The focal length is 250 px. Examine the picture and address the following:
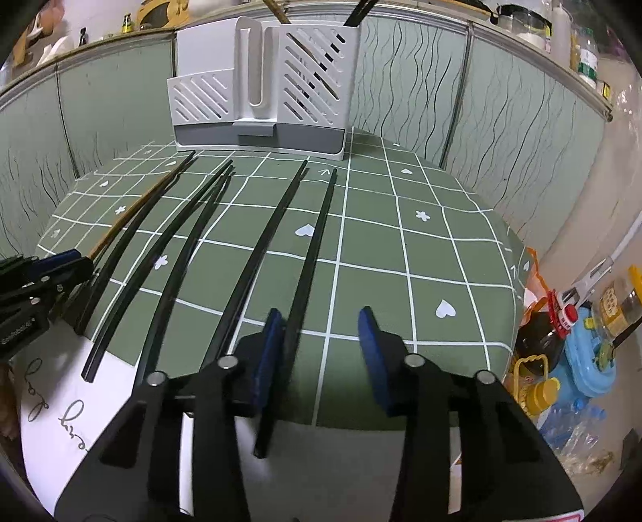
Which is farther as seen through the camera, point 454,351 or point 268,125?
point 268,125

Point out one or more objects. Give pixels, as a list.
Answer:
- blue toy [581,361]

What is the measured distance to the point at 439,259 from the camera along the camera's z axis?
17.2 centimetres

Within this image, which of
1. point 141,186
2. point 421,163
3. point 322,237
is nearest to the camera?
point 322,237

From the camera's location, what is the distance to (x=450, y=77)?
38.0 cm

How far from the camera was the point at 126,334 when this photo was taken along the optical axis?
0.11 metres

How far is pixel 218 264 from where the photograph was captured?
0.497 feet

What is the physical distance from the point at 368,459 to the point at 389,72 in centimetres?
63.8

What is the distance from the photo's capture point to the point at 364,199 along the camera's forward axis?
0.716ft

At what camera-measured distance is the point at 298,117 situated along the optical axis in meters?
0.25

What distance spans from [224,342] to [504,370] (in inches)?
6.73

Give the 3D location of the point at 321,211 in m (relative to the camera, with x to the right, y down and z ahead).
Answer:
(0.002, -0.036, 0.198)

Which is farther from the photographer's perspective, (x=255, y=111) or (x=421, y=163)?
(x=421, y=163)

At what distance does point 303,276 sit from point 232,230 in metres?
0.07

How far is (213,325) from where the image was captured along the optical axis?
12.2 centimetres

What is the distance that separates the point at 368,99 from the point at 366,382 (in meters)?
0.59

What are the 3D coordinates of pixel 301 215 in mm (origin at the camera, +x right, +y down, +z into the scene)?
(-14, -33, 193)

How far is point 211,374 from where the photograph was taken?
70 millimetres
